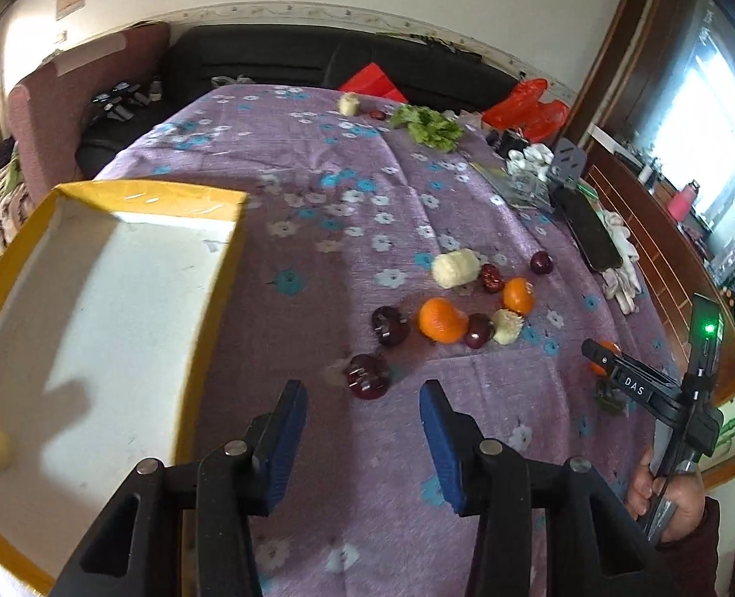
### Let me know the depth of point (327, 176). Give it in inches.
About 12.8 in.

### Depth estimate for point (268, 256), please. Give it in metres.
About 0.244 m.

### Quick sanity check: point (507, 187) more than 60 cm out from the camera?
Nope.

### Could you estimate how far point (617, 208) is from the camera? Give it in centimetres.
About 87.6 cm.

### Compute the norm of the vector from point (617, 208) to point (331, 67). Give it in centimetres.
About 130.7 cm.

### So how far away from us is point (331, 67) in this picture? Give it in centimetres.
About 106.1 cm.

